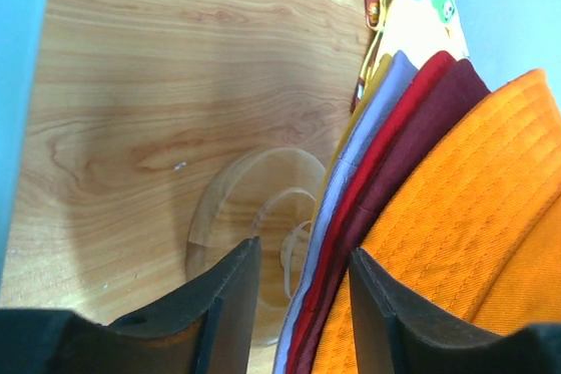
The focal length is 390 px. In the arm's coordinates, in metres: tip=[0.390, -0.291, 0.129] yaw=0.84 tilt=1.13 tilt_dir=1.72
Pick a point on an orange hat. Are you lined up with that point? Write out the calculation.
Orange hat: pixel (501, 230)
Where the gripper would land, going straight down: (134, 219)
Offset right in the image ≈ 0.047 m
Offset up in the image ≈ 0.009 m, after correcting for the viewing angle (in raw pixels, the point is below the landing spot)
Image right, in the arm's axes = (cos(yaw), sin(yaw)) = (cos(0.84), sin(0.84)) = (0.667, 0.745)
Image up, in the arm's axes = (-sin(yaw), cos(yaw)) = (-0.745, 0.667)
Move = offset right × image right + offset up × image up = 0.047 × (0.667, 0.745) + 0.009 × (-0.745, 0.667) = (0.025, 0.041) m
New position = tip + move = (0.390, -0.291) + (0.025, 0.041) = (0.415, -0.250) m
Distance to move = √(0.025² + 0.041²) = 0.048 m
Lined up (within 0.02 m)? 0.048 ≥ 0.02, so no
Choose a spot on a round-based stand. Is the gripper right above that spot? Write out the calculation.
Round-based stand: pixel (262, 197)
Where the gripper would land, going straight down: (134, 219)
Offset right in the image ≈ 0.083 m
Offset up in the image ≈ 0.010 m
Image right, in the arm's axes = (cos(yaw), sin(yaw)) = (cos(0.84), sin(0.84)) = (0.667, 0.745)
Image up, in the arm's axes = (-sin(yaw), cos(yaw)) = (-0.745, 0.667)
Move = offset right × image right + offset up × image up = 0.083 × (0.667, 0.745) + 0.010 × (-0.745, 0.667) = (0.048, 0.069) m
New position = tip + move = (0.390, -0.291) + (0.048, 0.069) = (0.438, -0.222) m
Distance to move = √(0.048² + 0.069²) = 0.084 m
Lined up (within 0.02 m)? 0.084 ≥ 0.02, so no
